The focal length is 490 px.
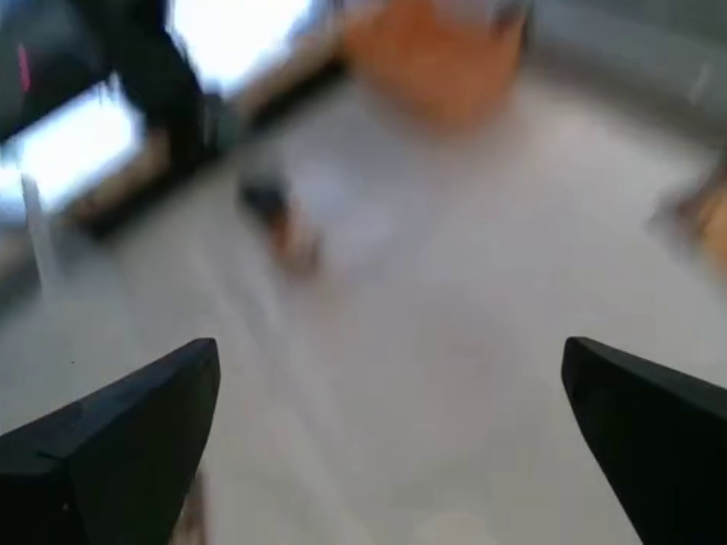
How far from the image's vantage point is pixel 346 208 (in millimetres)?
536

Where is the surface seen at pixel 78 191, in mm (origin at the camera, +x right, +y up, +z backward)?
(-417, 118, -701)

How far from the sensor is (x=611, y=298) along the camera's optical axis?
0.393 metres

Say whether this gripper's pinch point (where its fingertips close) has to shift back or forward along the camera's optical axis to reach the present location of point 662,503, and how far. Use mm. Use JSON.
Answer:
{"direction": "back", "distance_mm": 30}

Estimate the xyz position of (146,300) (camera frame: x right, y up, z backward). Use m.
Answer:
(-0.246, -0.032, -0.548)

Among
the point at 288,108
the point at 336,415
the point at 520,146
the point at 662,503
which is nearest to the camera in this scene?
the point at 662,503

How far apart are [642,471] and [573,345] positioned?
0.028m

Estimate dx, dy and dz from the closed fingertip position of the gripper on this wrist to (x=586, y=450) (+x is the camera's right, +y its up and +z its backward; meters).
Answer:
(0.145, -0.103, -0.229)

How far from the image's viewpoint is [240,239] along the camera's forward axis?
55.7 cm

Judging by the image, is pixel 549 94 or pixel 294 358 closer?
pixel 294 358

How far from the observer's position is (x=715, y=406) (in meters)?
0.072

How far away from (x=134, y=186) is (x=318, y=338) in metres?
0.378

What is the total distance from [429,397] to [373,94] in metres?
0.398

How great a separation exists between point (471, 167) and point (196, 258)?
324 mm

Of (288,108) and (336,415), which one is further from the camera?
(288,108)

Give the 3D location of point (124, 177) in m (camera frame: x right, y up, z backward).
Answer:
(-0.332, 0.132, -0.671)

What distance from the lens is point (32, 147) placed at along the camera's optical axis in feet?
2.690

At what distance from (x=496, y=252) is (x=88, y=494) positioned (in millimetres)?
420

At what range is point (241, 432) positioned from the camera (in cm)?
42.0

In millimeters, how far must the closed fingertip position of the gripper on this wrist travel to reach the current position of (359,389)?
312

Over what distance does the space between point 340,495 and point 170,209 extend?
1.420ft

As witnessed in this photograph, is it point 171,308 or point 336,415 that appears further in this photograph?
point 171,308

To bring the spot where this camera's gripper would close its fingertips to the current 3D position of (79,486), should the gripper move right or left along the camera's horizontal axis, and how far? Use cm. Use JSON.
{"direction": "left", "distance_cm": 4.3}

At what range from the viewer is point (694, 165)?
1.440ft

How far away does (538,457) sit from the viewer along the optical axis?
34.4 cm

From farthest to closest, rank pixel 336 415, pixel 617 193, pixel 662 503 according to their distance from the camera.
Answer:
pixel 617 193, pixel 336 415, pixel 662 503

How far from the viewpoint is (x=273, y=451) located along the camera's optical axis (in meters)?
0.401
